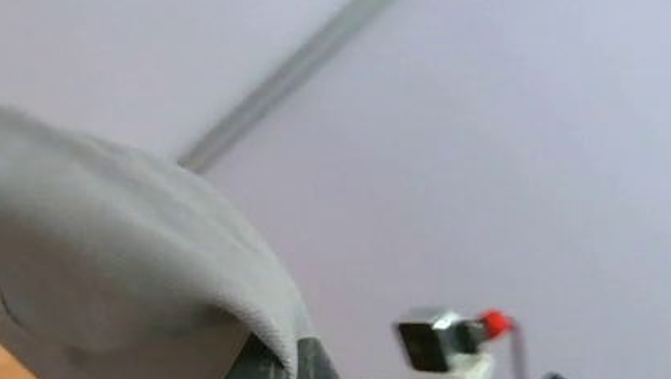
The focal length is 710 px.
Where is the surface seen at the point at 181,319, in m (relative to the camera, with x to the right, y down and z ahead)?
(-0.029, 0.025, 0.131)

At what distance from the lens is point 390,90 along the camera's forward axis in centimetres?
88.4

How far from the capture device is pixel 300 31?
0.871 meters

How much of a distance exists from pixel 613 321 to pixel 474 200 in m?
0.205

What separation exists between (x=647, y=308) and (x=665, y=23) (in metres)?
0.315

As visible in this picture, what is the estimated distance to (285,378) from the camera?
11.0 centimetres

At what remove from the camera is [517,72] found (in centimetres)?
84.7

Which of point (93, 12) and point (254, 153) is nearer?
point (93, 12)

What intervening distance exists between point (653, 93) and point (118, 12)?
0.575 meters

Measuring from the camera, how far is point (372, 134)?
884 mm

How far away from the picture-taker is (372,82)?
2.922 feet

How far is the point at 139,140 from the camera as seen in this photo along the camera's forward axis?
2.653 ft

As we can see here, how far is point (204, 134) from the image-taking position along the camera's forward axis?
0.908m

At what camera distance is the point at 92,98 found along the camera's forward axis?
684mm

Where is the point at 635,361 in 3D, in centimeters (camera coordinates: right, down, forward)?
(33.2, 19.2, 78.0)

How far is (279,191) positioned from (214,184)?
92 millimetres

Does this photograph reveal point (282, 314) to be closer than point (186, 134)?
Yes

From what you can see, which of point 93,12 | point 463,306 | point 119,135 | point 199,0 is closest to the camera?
point 93,12

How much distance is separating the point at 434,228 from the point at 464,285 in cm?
7.7

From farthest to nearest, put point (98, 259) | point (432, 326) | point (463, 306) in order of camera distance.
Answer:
point (463, 306), point (432, 326), point (98, 259)

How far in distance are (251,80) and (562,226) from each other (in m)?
0.410

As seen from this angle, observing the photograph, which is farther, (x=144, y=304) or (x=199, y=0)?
(x=199, y=0)

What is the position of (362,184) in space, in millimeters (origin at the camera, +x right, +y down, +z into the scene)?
(32, -4, 881)
